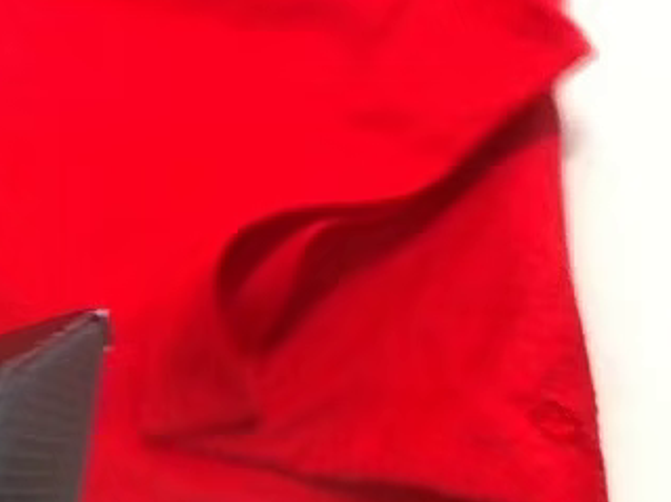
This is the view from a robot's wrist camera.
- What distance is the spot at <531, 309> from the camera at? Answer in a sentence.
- The spot at <531, 309> appears at a camera distance of 5.8 in.
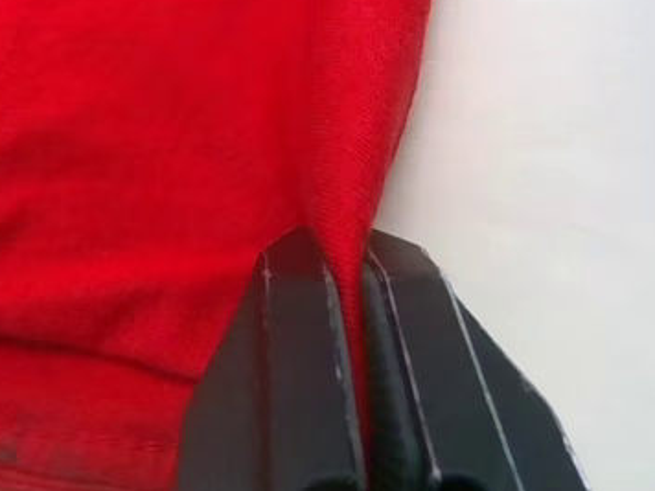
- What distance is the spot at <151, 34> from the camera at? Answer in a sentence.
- The spot at <151, 34> appears at a camera distance of 4.6 in.
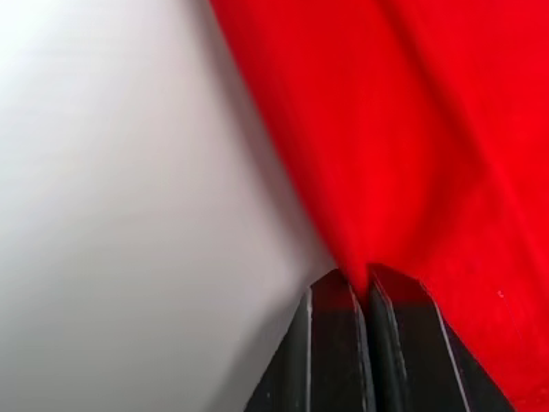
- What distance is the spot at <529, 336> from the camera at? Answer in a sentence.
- The spot at <529, 336> appears at a camera distance of 3.7 in.
